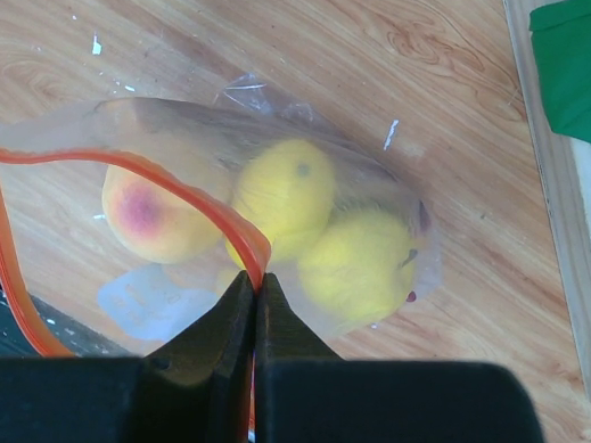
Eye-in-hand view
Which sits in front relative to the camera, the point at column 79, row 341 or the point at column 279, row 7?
the point at column 279, row 7
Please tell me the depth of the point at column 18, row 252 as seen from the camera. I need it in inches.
15.4 inches
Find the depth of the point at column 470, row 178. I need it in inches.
15.1 inches
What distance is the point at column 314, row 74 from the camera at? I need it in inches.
14.3 inches
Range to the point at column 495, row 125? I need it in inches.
14.7 inches
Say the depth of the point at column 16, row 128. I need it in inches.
14.5 inches
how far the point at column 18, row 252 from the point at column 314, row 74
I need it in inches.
12.1 inches
